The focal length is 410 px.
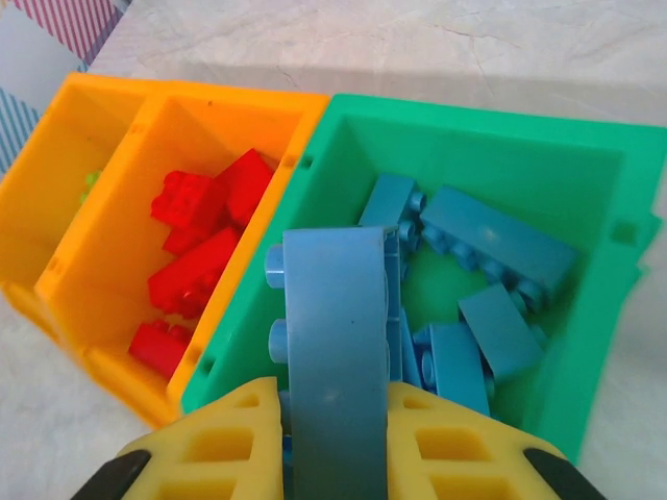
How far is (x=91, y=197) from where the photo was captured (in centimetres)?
22.9

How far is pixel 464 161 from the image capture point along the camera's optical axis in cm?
16.0

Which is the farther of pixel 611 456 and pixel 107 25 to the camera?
pixel 107 25

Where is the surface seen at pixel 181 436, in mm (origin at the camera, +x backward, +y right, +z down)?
(-66, -24, 30)

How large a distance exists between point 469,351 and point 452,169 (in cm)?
7.4

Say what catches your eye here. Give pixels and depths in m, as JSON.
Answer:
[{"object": "light blue brick", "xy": [334, 345], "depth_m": 0.074}, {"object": "green bin", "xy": [500, 156], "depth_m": 0.146}]

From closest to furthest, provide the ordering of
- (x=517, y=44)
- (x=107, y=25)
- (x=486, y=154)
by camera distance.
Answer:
(x=486, y=154)
(x=517, y=44)
(x=107, y=25)

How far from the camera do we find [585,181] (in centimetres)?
13.4

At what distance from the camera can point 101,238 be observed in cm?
22.4

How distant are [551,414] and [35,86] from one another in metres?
0.624

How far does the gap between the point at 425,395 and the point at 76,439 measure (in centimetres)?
29.0

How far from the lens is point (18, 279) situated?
303mm

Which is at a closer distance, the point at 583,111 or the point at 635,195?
the point at 635,195

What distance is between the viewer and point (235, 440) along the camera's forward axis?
0.069m

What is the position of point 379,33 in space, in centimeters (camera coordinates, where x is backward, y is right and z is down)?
(-29.2, 3.7, -15.6)

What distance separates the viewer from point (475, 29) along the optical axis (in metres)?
0.256

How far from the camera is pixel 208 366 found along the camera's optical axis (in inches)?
6.13

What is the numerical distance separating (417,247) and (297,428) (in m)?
0.151
